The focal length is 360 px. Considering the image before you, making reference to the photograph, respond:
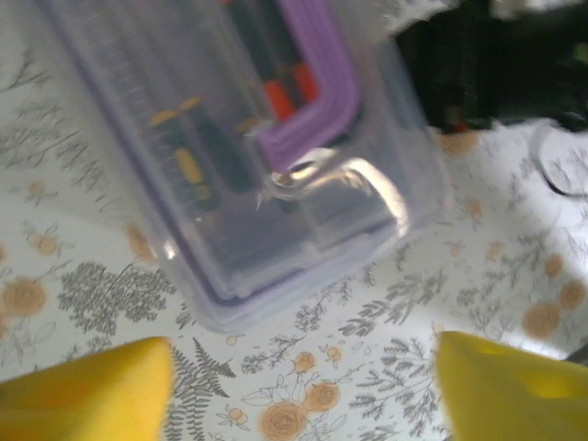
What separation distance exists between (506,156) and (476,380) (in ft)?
0.98

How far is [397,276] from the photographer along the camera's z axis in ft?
1.02

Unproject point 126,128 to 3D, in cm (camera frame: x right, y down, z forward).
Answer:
(-12.4, -6.8, 25.9)

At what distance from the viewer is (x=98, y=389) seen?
2.62 inches

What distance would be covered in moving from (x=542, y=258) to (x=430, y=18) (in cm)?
25.7

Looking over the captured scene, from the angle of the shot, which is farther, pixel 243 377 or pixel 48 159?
pixel 243 377

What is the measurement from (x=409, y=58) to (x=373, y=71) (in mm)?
27

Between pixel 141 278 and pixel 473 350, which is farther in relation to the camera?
pixel 141 278

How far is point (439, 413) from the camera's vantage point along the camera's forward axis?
33.7 centimetres

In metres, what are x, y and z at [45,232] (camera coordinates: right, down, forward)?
(-0.185, 0.009, 0.260)

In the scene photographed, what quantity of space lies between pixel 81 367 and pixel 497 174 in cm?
33.6

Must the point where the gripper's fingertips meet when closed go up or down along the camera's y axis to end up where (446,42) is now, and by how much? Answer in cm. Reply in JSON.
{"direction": "up", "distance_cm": 12.7}

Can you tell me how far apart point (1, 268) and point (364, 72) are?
0.29 metres

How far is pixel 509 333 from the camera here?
33.9 cm

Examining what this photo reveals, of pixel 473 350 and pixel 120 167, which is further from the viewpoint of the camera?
pixel 120 167

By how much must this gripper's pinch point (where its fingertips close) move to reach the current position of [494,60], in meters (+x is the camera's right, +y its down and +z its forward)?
(0.101, -0.118, 0.090)

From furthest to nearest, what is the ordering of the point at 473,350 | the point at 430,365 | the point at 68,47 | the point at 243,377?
the point at 430,365 > the point at 243,377 > the point at 68,47 > the point at 473,350

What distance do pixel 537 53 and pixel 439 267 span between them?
19.2cm

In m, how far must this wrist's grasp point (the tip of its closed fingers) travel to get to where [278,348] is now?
0.22

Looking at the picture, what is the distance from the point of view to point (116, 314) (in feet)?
0.91

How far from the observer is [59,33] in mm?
245

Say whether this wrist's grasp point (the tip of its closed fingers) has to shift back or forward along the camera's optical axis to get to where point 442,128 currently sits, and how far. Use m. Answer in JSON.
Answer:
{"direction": "forward", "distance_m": 0.107}

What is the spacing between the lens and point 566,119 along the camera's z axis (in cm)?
17.5

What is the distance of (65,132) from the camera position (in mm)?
253

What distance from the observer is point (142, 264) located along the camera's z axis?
275 millimetres

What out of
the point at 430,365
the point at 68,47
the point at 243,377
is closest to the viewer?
the point at 68,47

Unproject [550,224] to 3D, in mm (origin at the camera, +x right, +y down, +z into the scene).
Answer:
(237, 3, 331)
